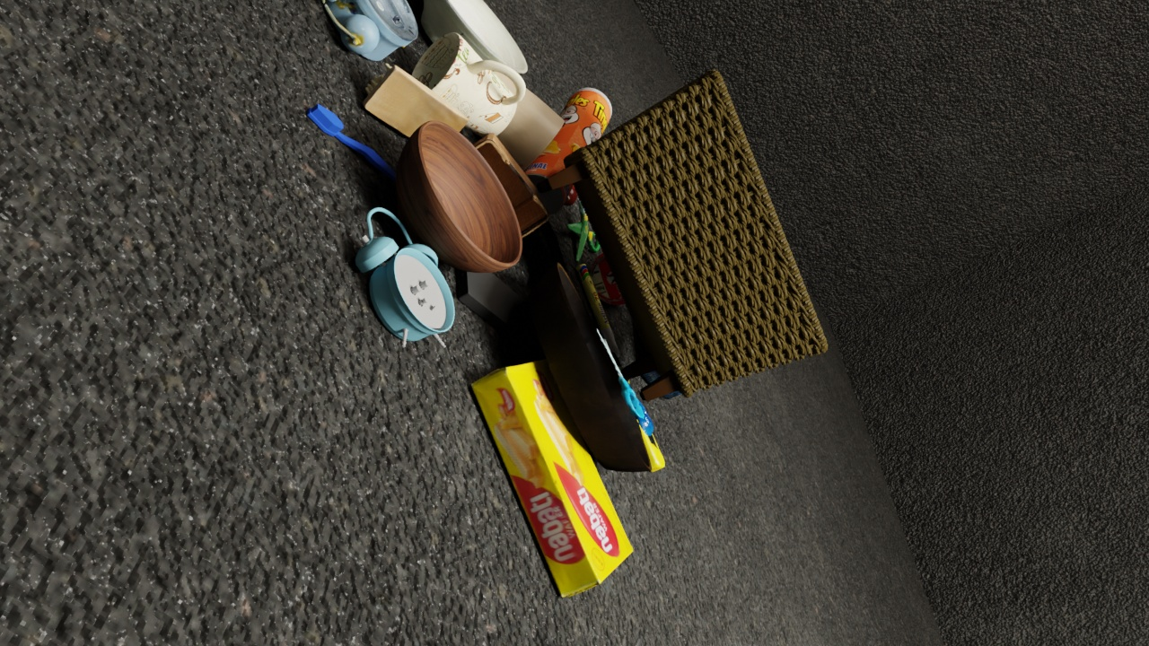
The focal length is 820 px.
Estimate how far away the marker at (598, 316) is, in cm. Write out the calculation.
Opposite edges: (580, 264), (617, 361)
True span across the line of sight ≈ 13.5 cm
Apparent span = √((617 - 580)² + (361 - 264)²) = 104 px
Distance = focal length × true span / apparent span = 820 × 13.5 / 104 = 106.4 cm
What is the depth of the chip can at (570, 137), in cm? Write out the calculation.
Opposite edges: (600, 90), (549, 211)
True span across the line of sight ≈ 17.1 cm
Apparent span = √((600 - 549)² + (211 - 90)²) = 131 px
Distance = focal length × true span / apparent span = 820 × 17.1 / 131 = 107.0 cm
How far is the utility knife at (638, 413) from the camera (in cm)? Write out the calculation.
Opposite edges: (605, 339), (656, 471)
True span across the line of sight ≈ 17.5 cm
Apparent span = √((656 - 605)² + (471 - 339)²) = 142 px
Distance = focal length × true span / apparent span = 820 × 17.5 / 142 = 101.1 cm
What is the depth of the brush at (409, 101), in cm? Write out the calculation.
Opposite edges: (381, 75), (459, 131)
True span across the line of sight ≈ 9.6 cm
Apparent span = √((459 - 381)² + (131 - 75)²) = 96 px
Distance = focal length × true span / apparent span = 820 × 9.6 / 96 = 82.0 cm
